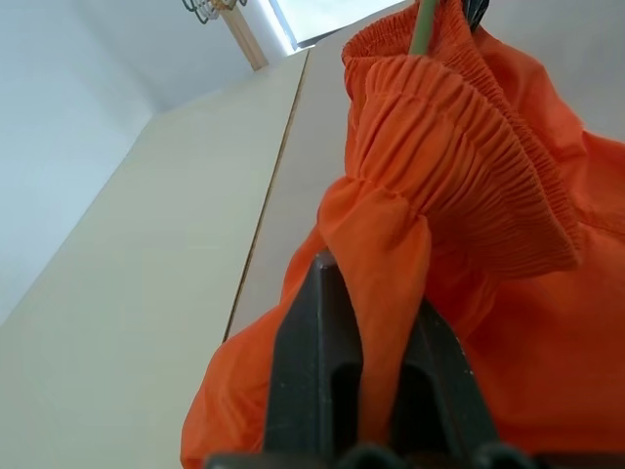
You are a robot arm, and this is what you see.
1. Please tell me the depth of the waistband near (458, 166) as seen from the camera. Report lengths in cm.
Maybe 7.3 centimeters.
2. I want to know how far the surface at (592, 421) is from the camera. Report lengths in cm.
Depth: 15.3 centimeters.
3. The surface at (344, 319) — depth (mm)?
That's 63 millimeters.
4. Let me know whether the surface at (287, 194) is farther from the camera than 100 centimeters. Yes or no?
no
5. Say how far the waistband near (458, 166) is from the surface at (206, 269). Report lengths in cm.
That's roughly 36.7 centimeters.
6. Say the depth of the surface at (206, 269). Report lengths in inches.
About 16.1 inches from the camera.
